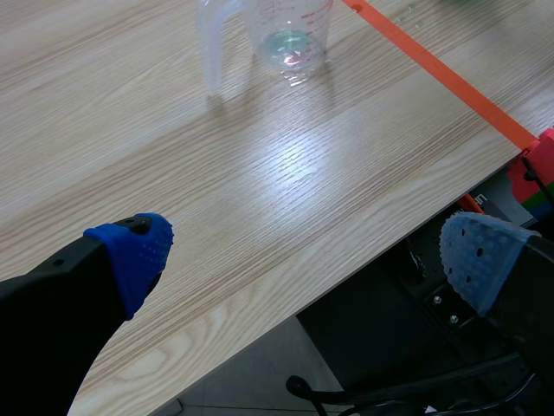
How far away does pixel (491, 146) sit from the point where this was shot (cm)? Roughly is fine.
That's 29 cm.
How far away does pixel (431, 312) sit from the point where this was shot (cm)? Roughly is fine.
That's 44 cm.
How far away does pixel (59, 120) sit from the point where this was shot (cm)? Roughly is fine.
That's 33 cm.
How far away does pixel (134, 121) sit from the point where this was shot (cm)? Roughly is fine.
That's 33 cm.
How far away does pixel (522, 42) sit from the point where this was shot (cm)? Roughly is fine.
That's 34 cm.
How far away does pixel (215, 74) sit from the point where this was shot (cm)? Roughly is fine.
That's 31 cm.
